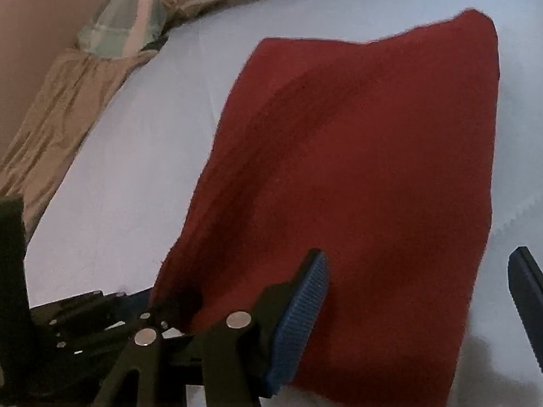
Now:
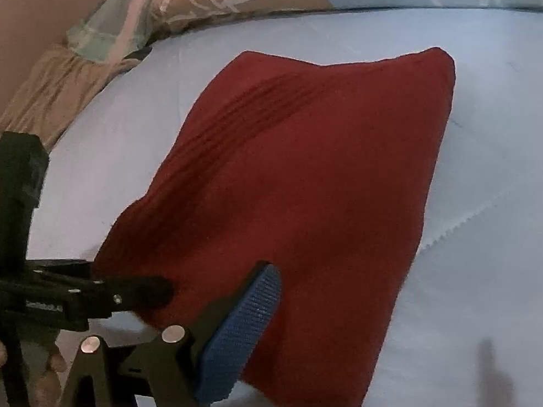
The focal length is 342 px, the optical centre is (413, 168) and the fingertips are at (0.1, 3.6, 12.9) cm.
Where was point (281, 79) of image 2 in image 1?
[316, 62]
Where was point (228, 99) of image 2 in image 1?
[263, 90]
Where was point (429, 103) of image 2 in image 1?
[476, 76]
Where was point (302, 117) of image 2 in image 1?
[345, 103]
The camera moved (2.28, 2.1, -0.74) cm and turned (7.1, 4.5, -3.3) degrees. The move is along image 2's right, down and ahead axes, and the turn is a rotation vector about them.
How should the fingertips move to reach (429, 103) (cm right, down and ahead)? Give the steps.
Match in image 1: (476, 76)
Lens distortion: too large to triangulate
Depth: about 23.5 cm
Right of the camera = (x - centre x) * depth / focal length = (429 - 413) * 23.5 / 342 = 1.1 cm
Down from the camera = (y - centre y) * depth / focal length = (103 - 168) * 23.5 / 342 = -4.5 cm
From the fingertips = (right, down, depth) - fingertips = (1.1, -4.5, 23.5) - (0.1, 3.6, 12.9) = (1.0, -8.1, 10.6) cm
Between the fingers? no
